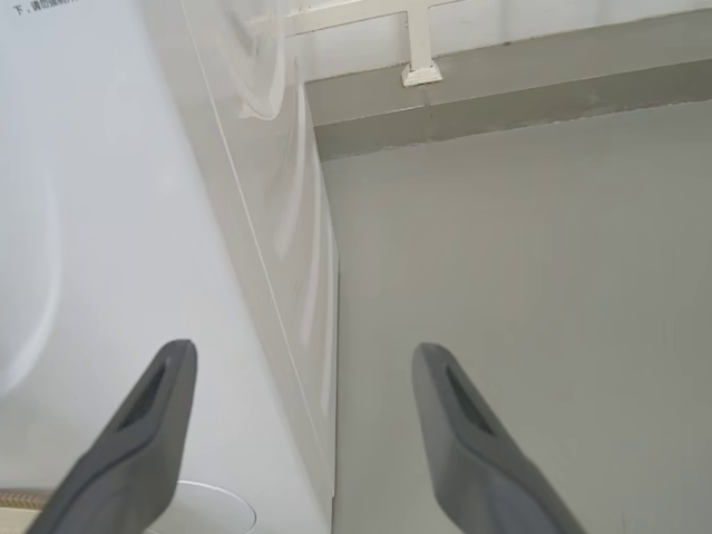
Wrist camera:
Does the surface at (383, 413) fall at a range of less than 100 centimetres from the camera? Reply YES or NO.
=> YES.
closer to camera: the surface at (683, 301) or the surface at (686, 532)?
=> surface at (686, 532)
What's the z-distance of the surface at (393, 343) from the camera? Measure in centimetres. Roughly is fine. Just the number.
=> 60
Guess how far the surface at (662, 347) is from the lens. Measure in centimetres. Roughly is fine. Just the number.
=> 55
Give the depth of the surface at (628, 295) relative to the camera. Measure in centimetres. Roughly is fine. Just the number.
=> 61
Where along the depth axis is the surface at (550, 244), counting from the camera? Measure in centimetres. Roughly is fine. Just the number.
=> 69
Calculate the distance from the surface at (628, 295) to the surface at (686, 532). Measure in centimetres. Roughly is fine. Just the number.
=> 25
